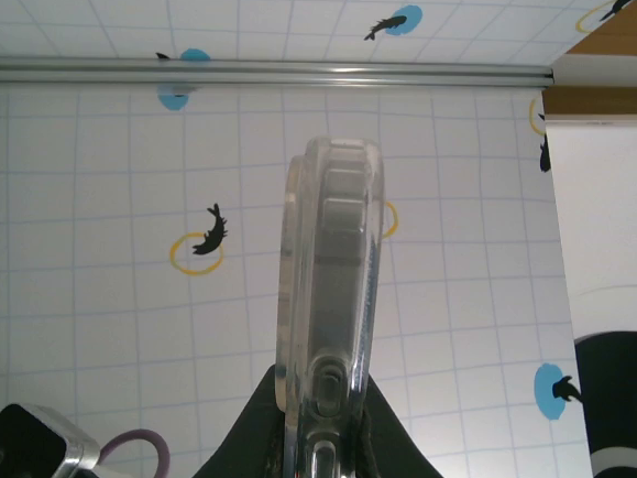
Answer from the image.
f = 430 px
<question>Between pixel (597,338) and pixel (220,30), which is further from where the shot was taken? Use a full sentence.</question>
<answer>Of pixel (220,30) and pixel (597,338), the one farther from the camera is pixel (597,338).</answer>
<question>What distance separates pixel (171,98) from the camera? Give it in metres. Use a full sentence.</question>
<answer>The distance between the lens and pixel (171,98) is 0.687 m.</answer>
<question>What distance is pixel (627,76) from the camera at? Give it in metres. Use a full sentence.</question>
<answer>Seen from the camera, pixel (627,76) lies at a depth of 1.241 m.</answer>
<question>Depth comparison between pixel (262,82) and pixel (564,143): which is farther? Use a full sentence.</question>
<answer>Of pixel (262,82) and pixel (564,143), the one farther from the camera is pixel (564,143).</answer>
